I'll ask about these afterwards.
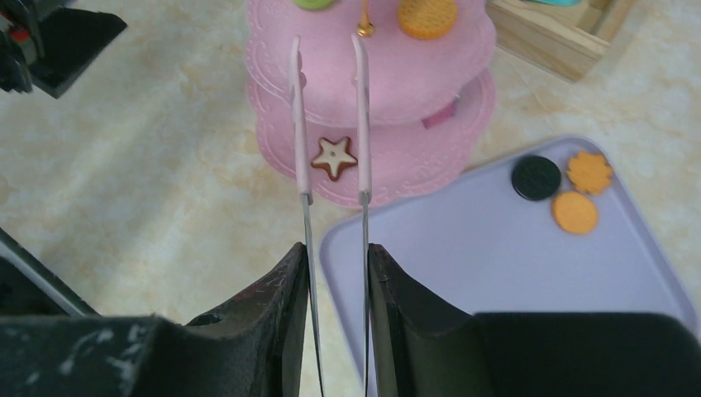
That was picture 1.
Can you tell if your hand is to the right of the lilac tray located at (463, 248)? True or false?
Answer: false
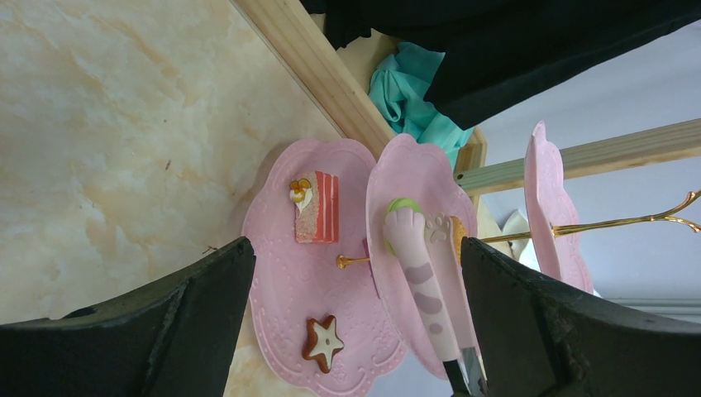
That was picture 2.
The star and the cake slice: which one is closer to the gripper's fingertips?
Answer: the cake slice
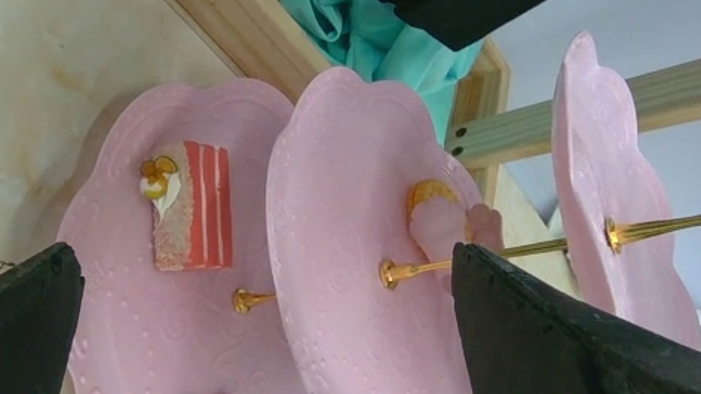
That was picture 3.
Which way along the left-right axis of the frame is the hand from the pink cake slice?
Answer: right
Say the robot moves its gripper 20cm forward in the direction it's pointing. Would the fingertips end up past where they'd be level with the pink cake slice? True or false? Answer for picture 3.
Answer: true
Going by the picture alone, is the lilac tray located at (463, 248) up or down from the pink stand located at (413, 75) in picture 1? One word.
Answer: down
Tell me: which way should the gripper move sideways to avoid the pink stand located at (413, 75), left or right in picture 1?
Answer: left
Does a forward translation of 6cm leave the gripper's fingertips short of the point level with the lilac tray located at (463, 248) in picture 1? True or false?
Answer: true
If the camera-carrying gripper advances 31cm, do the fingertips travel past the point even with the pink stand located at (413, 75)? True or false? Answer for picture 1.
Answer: true
